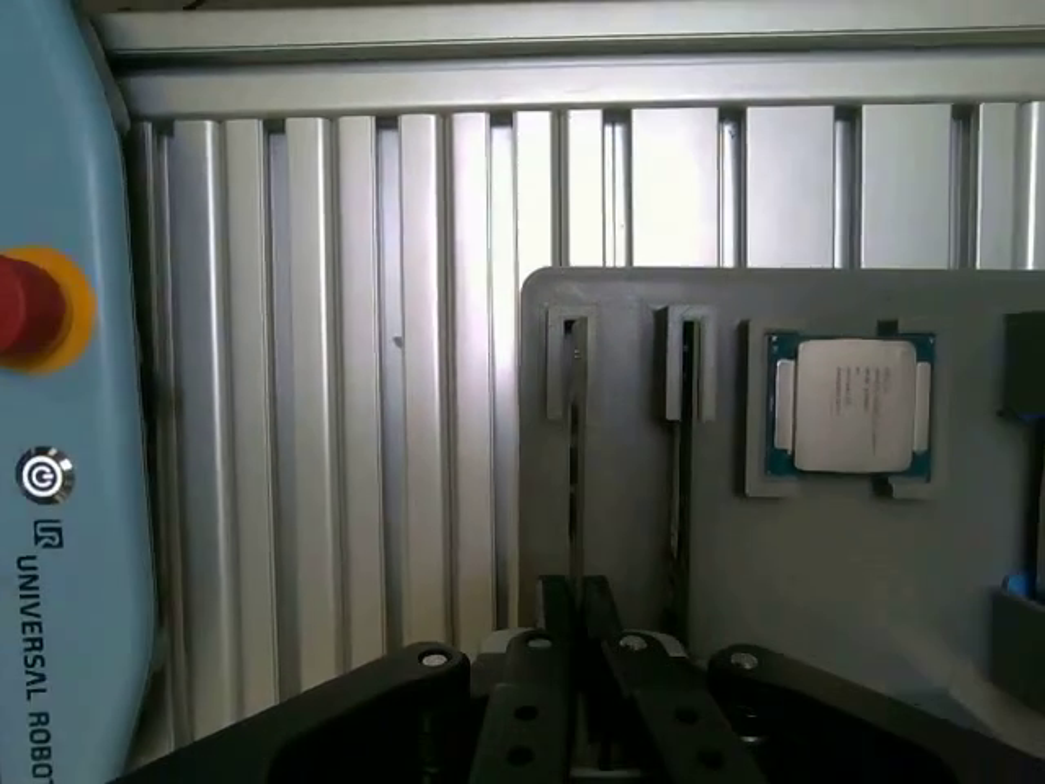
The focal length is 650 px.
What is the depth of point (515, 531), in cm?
22.9
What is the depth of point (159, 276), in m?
0.228
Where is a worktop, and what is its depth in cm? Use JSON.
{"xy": [376, 327], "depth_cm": 22.8}
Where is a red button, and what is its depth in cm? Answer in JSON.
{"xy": [25, 307], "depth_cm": 17.0}
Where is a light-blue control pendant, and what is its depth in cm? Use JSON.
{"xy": [66, 490], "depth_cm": 19.1}
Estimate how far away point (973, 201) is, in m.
0.220
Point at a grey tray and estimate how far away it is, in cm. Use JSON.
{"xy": [629, 572], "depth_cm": 22.1}
